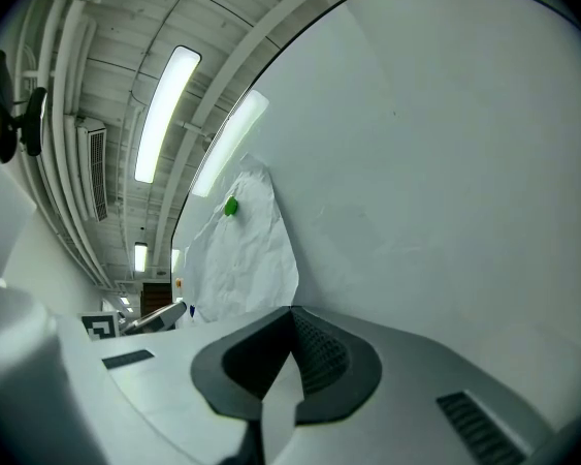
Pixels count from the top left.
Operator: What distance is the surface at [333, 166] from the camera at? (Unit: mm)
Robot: 104
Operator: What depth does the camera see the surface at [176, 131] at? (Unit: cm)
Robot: 111.6
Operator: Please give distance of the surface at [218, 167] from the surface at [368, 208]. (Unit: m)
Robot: 0.307
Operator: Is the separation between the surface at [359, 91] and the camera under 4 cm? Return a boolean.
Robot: False
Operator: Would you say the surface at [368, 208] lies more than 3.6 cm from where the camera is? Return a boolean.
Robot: True
